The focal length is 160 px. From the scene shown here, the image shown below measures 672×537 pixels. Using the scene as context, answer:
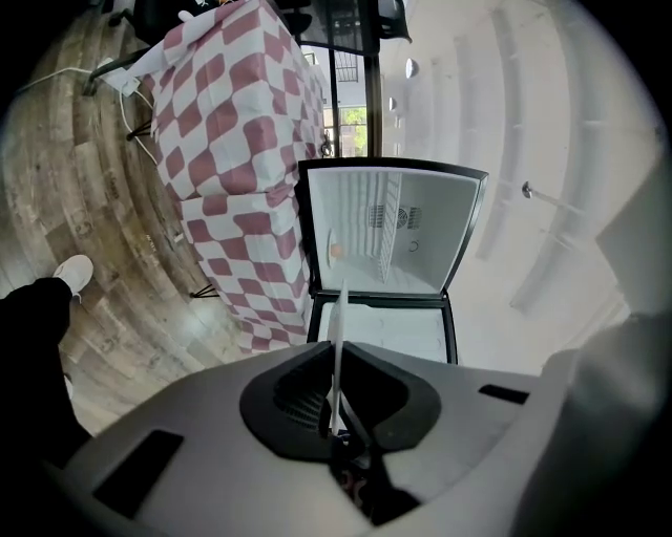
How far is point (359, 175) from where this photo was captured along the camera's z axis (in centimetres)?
50.0

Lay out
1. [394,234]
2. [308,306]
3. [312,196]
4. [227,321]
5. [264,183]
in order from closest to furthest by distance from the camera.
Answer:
[264,183] → [312,196] → [394,234] → [308,306] → [227,321]

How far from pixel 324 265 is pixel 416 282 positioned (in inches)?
13.16

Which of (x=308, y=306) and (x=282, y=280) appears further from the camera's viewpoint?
(x=308, y=306)

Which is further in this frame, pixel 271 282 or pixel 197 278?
pixel 197 278

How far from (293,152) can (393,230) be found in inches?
13.34

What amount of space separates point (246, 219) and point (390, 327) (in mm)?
481

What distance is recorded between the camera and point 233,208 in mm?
290

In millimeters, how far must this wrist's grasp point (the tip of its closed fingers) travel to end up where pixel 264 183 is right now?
304

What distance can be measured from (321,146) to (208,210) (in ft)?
1.780

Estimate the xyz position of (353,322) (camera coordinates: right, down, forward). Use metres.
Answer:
(0.054, 0.172, 0.472)

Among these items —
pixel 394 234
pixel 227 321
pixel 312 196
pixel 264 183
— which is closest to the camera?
pixel 264 183

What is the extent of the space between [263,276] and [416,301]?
0.473m

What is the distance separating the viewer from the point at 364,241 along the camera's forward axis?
0.652 metres

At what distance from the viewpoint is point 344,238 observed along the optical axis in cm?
65.8

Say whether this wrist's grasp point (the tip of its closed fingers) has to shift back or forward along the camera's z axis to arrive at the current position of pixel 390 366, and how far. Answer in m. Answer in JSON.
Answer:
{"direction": "back", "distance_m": 0.040}

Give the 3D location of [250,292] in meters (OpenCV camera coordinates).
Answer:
(-0.269, 0.080, 0.462)

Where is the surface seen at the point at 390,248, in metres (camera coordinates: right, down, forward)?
(0.166, -0.058, 0.467)

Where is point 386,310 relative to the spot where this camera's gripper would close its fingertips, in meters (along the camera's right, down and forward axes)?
(0.151, 0.084, 0.360)

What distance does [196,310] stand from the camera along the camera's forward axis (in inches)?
29.99

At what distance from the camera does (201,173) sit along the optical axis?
259 millimetres

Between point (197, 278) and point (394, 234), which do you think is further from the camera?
point (197, 278)

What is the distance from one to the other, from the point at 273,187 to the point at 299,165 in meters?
0.101

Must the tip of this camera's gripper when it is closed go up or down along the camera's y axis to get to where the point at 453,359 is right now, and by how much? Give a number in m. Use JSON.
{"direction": "down", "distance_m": 0.221}

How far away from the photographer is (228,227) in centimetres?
32.3

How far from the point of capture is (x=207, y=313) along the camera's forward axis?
2.761ft

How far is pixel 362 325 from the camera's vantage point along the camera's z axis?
0.463 metres
